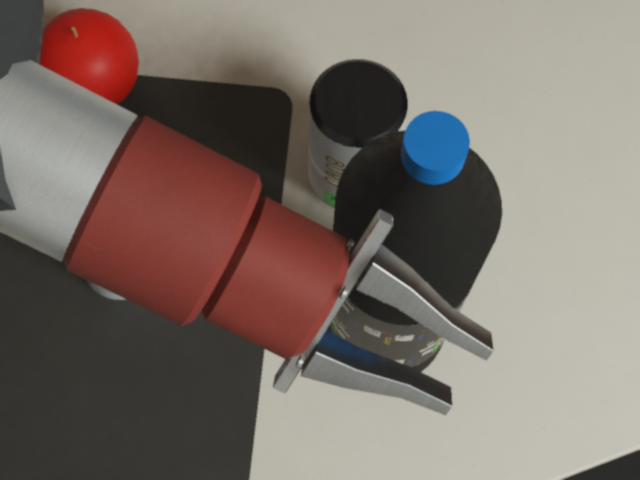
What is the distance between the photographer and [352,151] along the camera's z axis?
2.268 feet

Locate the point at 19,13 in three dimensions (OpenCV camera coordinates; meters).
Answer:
(-0.105, -0.079, 0.367)

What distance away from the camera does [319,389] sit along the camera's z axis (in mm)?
749

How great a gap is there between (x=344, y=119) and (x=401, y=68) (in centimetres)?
17.0

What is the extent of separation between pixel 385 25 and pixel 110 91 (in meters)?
0.23

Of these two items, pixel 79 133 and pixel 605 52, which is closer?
pixel 79 133

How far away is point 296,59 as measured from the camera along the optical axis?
0.84 metres

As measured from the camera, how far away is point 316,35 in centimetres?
84.9

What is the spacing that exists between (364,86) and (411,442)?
0.25 m

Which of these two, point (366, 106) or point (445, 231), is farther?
point (366, 106)

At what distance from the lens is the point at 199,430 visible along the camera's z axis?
737mm

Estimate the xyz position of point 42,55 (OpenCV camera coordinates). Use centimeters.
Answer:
(-20.3, -13.5, 76.5)

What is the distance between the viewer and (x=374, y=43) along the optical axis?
2.779 feet

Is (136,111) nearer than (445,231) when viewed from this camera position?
No

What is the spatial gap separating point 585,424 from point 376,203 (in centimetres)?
31.7

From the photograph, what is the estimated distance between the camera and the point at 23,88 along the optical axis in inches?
13.96

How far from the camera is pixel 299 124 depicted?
0.82m
